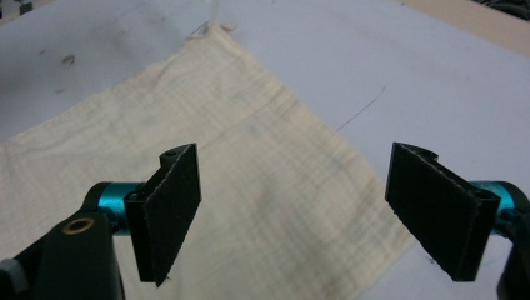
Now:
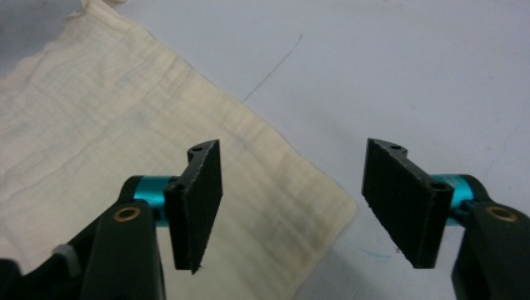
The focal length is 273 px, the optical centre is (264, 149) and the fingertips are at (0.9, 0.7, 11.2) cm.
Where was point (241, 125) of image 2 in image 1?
[338, 150]
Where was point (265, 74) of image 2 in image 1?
[356, 113]
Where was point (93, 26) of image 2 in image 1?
[209, 47]
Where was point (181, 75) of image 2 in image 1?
[288, 102]
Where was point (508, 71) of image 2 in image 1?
out of view
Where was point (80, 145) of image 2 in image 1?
[201, 142]
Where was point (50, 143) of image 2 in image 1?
[176, 136]
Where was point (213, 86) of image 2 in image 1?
[314, 116]
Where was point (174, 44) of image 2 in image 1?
[278, 75]
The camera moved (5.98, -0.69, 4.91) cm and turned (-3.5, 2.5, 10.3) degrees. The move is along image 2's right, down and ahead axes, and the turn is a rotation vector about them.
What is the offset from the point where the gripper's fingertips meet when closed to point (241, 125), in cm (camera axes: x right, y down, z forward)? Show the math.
Match in image 1: (338, 150)
Lens distortion: small
Without the rotation = (338, 150) rotated by (3.5, -2.5, -10.3) degrees = (323, 121)
Shift in x = 323 - 241 = 82 px
Pixels from centre = 323 - 264 = 59 px
Depth = (focal length · move right - pixels from centre · move ahead) / shift = (273 · 5.98 - 59 · 4.91) / 82 = (1632.54 - 289.69) / 82 = 1342.85 / 82 = 16.4 cm
Right of the camera = (x - centre x) · depth / focal length = (241 - 264) · 16.4 / 273 = -1.4 cm
Down from the camera = (y - centre y) · depth / focal length = (125 - 149) · 16.4 / 273 = -1.4 cm
Offset = (right, down, depth) - fingertips = (-1.4, -1.4, 16.4) - (0.9, 0.7, 11.2) = (-2.3, -2.1, 5.2) cm
Would closing now pinch that exact spot? no
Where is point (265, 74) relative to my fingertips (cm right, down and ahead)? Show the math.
Match in image 1: (356, 113)
Lens distortion: small
Without the rotation = (356, 113) rotated by (3.5, -2.5, -10.3) degrees = (335, 82)
Shift in x = 335 - 265 = 70 px
Pixels from centre = 335 - 264 = 71 px
Depth = (focal length · move right - pixels from centre · move ahead) / shift = (273 · 5.98 - 71 · 4.91) / 70 = (1632.54 - 348.61) / 70 = 1283.93 / 70 = 18.3 cm
Right of the camera = (x - centre x) · depth / focal length = (265 - 264) · 18.3 / 273 = 0.1 cm
Down from the camera = (y - centre y) · depth / focal length = (74 - 149) · 18.3 / 273 = -5.0 cm
Offset = (right, down, depth) - fingertips = (0.1, -5.0, 18.3) - (0.9, 0.7, 11.2) = (-0.8, -5.7, 7.1) cm
Would closing now pinch that exact spot? no
